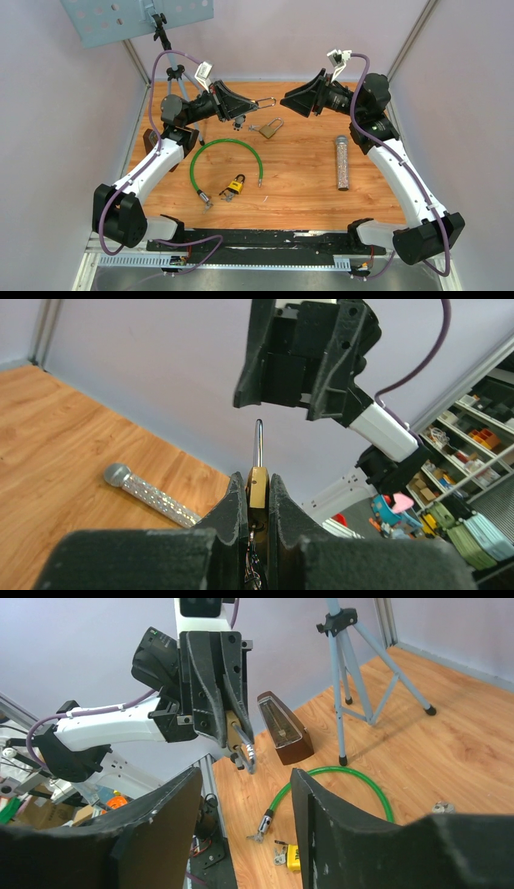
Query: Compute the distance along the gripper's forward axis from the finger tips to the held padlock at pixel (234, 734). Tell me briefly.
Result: 6.2 cm.
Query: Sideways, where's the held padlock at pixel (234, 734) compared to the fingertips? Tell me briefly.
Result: Should be 1.1 cm to the left.
